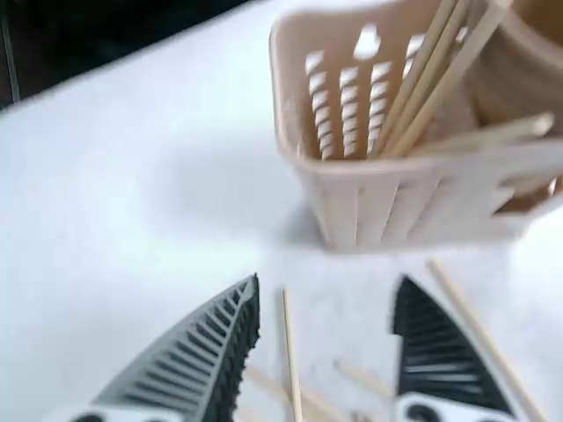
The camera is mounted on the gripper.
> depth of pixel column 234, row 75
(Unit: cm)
35.0 centimeters
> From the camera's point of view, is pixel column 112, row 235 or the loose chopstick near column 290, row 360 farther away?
pixel column 112, row 235
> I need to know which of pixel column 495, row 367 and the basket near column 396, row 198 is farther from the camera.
pixel column 495, row 367
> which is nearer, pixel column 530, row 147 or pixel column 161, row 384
pixel column 161, row 384
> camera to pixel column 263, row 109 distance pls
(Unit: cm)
33.3 centimeters
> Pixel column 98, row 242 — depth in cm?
31.6 centimeters
